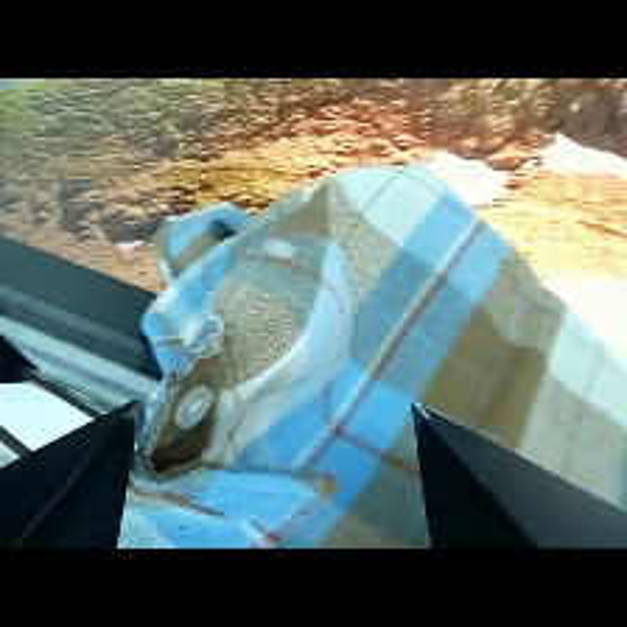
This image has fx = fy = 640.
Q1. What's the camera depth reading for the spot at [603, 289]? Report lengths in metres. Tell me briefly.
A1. Estimated at 0.372 metres.

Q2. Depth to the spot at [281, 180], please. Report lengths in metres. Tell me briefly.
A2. Roughly 0.415 metres from the viewpoint.

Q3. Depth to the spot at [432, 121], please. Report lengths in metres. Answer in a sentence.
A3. I'd say 0.397 metres.

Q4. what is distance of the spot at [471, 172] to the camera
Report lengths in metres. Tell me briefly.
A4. Depth: 0.391 metres.

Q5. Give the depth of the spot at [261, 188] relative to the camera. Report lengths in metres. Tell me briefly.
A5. Somewhere near 0.418 metres.

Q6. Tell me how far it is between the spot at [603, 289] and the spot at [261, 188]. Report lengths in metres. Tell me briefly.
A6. Straight line: 0.215 metres.

